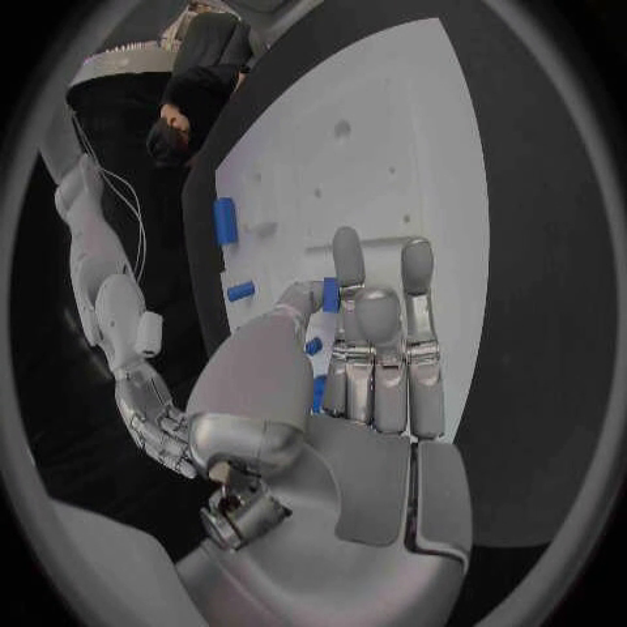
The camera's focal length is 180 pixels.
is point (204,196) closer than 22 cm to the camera no
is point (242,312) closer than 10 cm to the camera no
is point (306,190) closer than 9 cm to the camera no
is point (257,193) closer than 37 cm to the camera yes
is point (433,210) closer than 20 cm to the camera yes
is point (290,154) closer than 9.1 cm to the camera no
